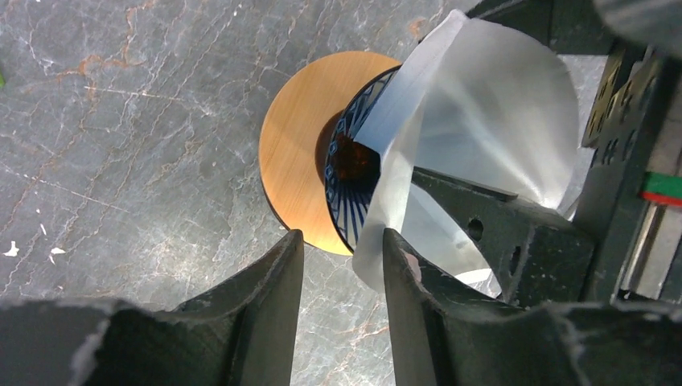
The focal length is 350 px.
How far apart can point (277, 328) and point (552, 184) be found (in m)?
0.137

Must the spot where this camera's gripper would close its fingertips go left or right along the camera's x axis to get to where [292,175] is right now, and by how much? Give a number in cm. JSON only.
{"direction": "left", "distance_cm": 2.8}

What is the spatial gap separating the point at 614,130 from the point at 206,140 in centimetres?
24.9

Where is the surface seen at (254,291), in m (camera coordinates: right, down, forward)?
(-0.022, 0.024, 0.084)

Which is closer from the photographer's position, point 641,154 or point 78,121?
point 641,154

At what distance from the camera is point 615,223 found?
0.078 meters

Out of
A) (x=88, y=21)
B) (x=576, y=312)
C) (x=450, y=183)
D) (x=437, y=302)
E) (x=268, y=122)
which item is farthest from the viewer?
(x=88, y=21)

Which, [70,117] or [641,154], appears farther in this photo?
[70,117]

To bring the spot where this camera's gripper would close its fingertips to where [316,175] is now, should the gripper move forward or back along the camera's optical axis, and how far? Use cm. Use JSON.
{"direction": "forward", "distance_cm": 4.9}

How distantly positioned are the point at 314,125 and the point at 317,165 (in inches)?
0.88

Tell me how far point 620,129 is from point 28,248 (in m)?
0.331

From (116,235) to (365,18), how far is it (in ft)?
0.853

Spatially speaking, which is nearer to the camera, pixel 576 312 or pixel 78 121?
pixel 576 312

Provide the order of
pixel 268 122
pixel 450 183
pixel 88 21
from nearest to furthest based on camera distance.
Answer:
1. pixel 450 183
2. pixel 268 122
3. pixel 88 21

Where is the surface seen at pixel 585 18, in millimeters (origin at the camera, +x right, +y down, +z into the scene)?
(81, -60, 118)

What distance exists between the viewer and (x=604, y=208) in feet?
0.276

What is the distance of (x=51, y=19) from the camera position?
0.227m

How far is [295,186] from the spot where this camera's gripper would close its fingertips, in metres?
0.058

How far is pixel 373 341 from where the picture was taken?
0.332 meters

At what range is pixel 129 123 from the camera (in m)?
0.248

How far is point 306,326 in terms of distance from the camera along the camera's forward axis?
1.013 ft

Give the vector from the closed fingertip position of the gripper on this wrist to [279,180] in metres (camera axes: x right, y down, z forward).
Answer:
(-0.035, -0.026, 0.043)

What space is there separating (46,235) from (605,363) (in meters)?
0.313

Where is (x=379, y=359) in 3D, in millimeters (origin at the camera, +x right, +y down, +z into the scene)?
(32, 160, 337)

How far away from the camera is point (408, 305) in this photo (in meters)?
0.088

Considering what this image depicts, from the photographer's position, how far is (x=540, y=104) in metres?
0.142

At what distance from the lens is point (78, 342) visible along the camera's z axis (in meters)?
0.032
